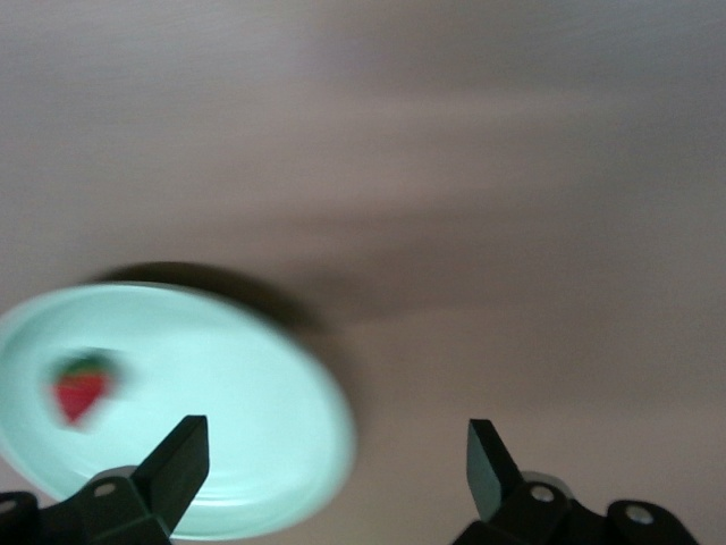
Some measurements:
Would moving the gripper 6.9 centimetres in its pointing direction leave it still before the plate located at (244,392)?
yep

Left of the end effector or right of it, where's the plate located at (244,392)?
Hmm, left.

